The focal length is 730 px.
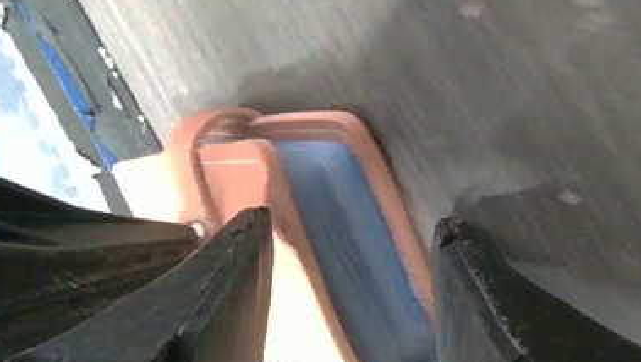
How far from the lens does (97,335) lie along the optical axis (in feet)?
0.28

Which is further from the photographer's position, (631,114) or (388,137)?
(388,137)

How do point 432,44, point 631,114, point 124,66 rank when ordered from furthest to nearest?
point 124,66 > point 432,44 > point 631,114

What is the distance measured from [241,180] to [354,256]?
3.0 cm

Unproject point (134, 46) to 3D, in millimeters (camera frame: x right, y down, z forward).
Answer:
(-61, -45, 245)

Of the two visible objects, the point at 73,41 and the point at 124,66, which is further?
the point at 73,41

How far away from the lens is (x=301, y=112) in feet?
0.55

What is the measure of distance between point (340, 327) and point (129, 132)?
16.7cm

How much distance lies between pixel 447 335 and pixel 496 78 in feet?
0.14

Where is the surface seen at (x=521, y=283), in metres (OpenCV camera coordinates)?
(0.028, 0.014, 0.103)

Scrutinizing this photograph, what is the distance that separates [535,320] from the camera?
8.8cm

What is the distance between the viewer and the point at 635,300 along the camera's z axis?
0.383 feet

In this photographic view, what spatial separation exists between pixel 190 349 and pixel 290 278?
0.243 feet

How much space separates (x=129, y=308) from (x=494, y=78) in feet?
0.22

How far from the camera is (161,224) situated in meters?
0.18

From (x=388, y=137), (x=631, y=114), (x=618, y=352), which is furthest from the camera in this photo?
(x=388, y=137)

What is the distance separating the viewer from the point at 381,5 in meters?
0.13

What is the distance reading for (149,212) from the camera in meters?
0.22

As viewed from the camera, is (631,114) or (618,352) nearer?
(618,352)

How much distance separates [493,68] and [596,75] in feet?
0.07

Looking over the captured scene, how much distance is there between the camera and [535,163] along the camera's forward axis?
120 millimetres

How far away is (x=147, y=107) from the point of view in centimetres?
26.0

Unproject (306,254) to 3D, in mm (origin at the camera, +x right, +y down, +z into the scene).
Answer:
(-3, 15, 152)
